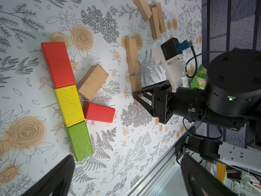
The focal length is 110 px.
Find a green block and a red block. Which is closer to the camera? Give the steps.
Green block: at (78, 140), depth ≈ 18.6 cm
Red block: at (57, 64), depth ≈ 16.0 cm
Compare the depths: 16.0 < 18.6
Closer to the camera: red block
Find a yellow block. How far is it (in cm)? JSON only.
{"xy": [69, 105], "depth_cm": 17.3}
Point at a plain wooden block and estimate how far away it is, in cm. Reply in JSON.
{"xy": [92, 82], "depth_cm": 19.4}
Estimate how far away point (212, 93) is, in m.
0.15
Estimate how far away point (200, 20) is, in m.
0.55
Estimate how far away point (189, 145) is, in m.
0.50
